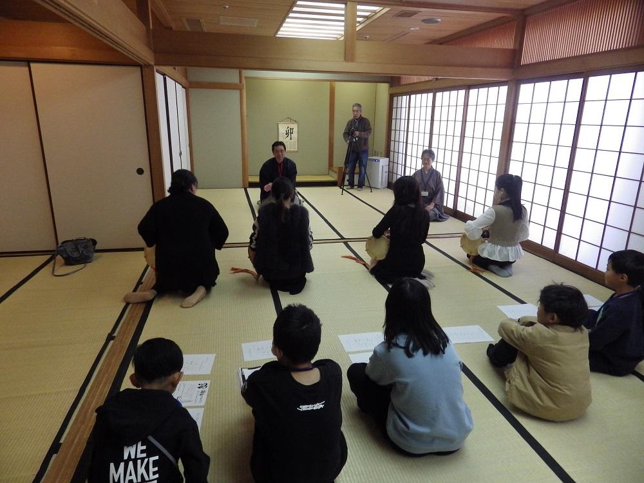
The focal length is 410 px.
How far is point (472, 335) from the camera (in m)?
2.74
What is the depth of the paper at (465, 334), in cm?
273.9
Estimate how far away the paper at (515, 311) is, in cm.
309.1
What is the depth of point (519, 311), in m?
3.09
